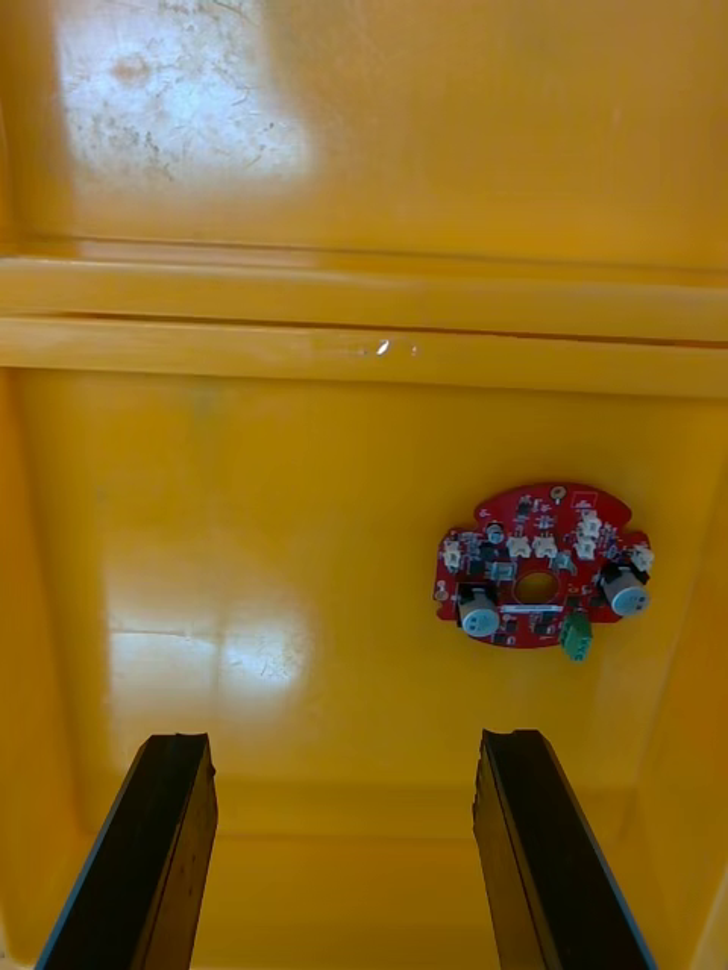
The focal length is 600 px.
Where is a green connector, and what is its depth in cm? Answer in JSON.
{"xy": [577, 631], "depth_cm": 26.7}
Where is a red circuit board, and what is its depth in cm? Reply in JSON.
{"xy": [567, 534], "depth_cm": 24.9}
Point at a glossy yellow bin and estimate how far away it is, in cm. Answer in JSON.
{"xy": [251, 335], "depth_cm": 17.3}
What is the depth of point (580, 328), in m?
0.17
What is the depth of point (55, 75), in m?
0.20
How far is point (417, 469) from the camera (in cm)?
25.3
